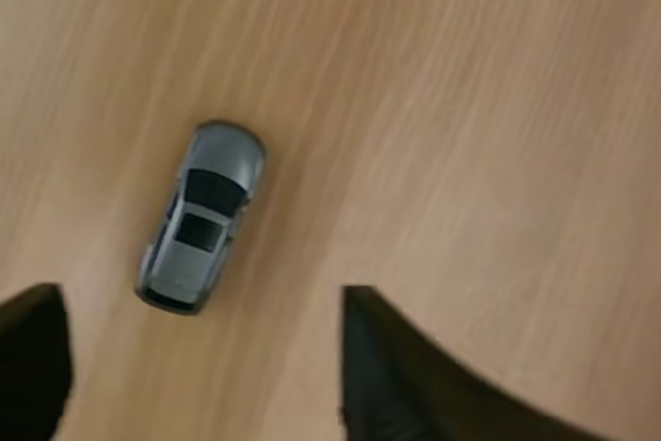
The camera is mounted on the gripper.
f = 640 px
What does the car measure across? ~2.4 centimeters
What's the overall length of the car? ~6.7 centimeters
